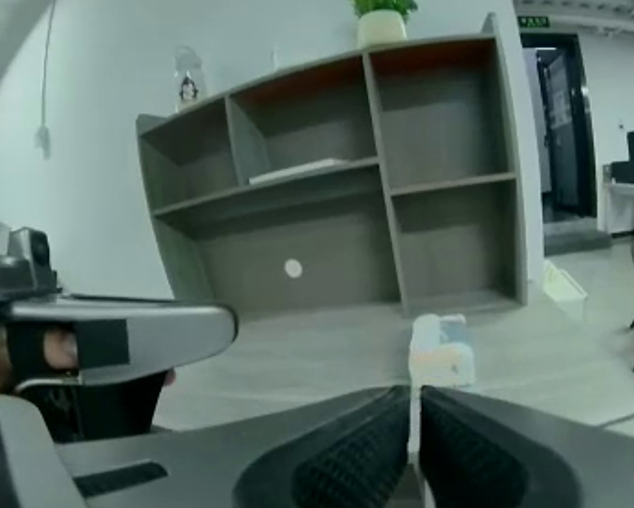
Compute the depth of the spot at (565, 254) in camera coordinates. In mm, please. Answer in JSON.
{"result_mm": 2149}

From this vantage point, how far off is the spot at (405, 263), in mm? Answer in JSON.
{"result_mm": 627}

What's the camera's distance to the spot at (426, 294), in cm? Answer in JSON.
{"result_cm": 62.7}

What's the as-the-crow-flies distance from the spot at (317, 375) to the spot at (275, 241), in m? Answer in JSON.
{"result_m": 0.391}

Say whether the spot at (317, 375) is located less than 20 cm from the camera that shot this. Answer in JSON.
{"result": false}

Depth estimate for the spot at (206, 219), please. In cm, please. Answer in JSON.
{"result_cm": 80.2}

